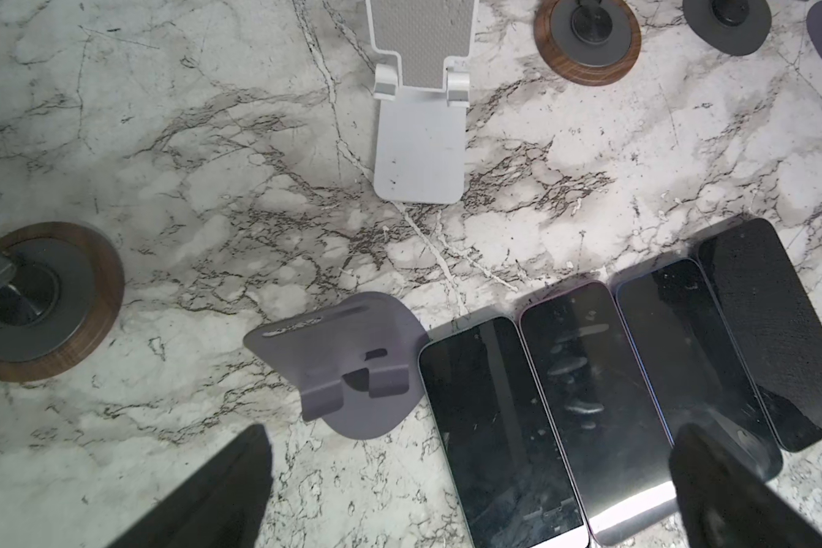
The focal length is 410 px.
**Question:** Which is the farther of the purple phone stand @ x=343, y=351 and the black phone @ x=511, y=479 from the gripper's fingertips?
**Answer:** black phone

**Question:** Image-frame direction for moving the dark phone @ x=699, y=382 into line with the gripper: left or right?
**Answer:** left

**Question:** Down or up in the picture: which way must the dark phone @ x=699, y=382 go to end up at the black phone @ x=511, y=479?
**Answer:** down

